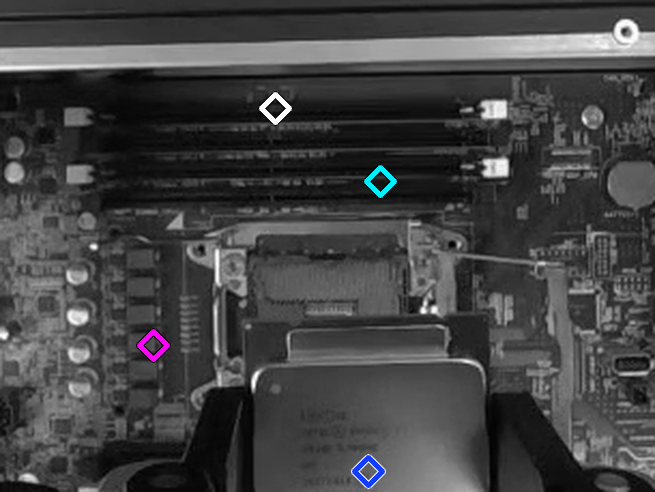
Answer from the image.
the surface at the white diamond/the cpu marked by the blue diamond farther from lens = the surface at the white diamond
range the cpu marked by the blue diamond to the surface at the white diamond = 19.4 cm
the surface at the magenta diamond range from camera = 31.5 cm
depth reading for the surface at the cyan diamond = 31.4 cm
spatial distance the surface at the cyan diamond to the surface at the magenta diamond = 10.3 cm
